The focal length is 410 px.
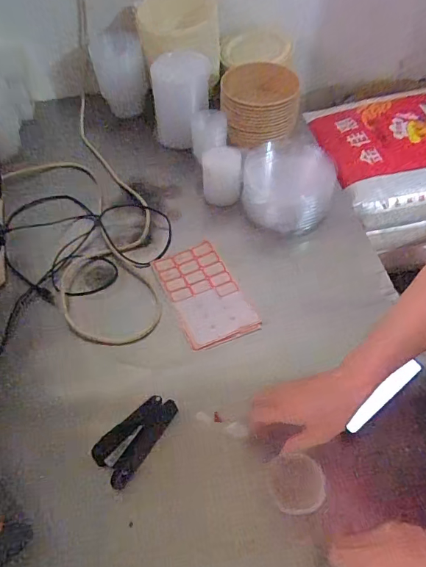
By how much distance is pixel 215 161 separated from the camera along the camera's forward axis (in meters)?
0.788

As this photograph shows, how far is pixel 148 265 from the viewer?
2.445 feet

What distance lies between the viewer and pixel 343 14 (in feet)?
3.291

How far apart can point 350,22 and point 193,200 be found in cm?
63.7

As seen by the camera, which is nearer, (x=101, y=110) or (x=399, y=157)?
(x=399, y=157)

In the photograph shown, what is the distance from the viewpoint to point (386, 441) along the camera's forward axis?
1.580 ft

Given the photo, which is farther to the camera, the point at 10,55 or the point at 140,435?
the point at 10,55

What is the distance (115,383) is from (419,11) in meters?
1.173

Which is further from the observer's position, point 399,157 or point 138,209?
point 399,157

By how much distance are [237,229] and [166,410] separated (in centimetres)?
37.5

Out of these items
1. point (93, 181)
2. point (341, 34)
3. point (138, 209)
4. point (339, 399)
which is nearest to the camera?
point (339, 399)

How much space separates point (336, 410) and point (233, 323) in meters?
0.249

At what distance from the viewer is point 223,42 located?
0.995 meters

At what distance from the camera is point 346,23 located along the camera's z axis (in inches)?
40.37

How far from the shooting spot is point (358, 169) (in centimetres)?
90.4

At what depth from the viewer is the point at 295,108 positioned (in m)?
0.846

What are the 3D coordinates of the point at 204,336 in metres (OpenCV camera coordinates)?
(-0.013, 0.084, 0.654)

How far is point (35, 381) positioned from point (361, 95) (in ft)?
3.646

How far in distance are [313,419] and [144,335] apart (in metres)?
0.302

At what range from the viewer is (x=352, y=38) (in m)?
1.061

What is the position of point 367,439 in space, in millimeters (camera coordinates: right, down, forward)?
(187, 190, 497)

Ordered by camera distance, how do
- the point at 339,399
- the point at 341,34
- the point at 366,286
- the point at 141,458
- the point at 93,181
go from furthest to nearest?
the point at 341,34 > the point at 93,181 > the point at 366,286 > the point at 141,458 > the point at 339,399

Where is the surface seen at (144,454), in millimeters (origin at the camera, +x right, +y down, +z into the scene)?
(-91, 227, 537)
